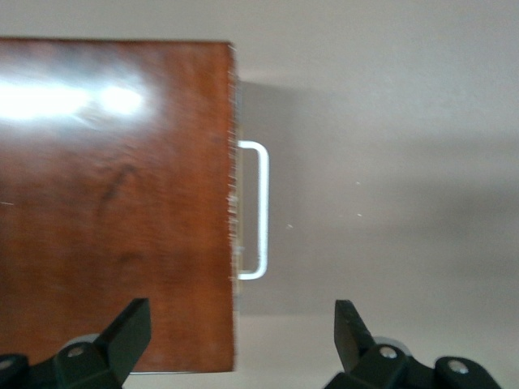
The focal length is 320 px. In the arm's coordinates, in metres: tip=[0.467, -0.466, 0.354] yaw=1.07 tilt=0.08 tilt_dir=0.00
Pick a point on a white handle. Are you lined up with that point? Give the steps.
White handle: at (263, 173)
Going straight down, the gripper lands at: (246, 199)
Error right in the image ≈ 0.030 m
Error up in the image ≈ 0.044 m
Image right, in the arm's axes = (cos(yaw), sin(yaw)) = (cos(1.07), sin(1.07)) = (0.480, 0.877)
Image up, in the arm's axes = (-sin(yaw), cos(yaw)) = (-0.877, 0.480)
Move = error right · image right + error up · image up = 0.030 · (0.480, 0.877) + 0.044 · (-0.877, 0.480) = (-0.024, 0.047) m
Target = tip + move = (0.467, -0.466) + (-0.024, 0.047) = (0.443, -0.419) m
Distance to move = √((-0.024)² + 0.047²) = 0.053 m
Lined up (within 0.02 m)? 0.053 ≥ 0.02, so no
